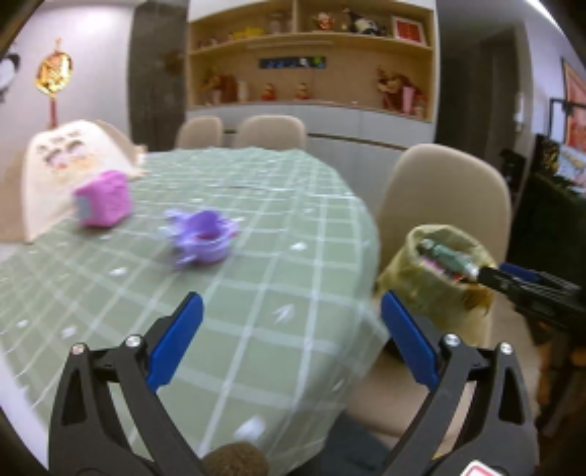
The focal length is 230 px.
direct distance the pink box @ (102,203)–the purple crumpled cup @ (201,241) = 8.0 in
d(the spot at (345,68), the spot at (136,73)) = 72.4 in
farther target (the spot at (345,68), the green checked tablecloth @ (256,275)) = the spot at (345,68)
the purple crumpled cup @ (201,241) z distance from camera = 8.3 in
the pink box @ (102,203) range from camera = 9.8 in
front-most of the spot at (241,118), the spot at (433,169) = the spot at (433,169)
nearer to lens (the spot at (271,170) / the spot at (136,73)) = the spot at (271,170)
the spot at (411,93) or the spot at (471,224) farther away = the spot at (411,93)
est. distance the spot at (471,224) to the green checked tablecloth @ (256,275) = 21.6 in
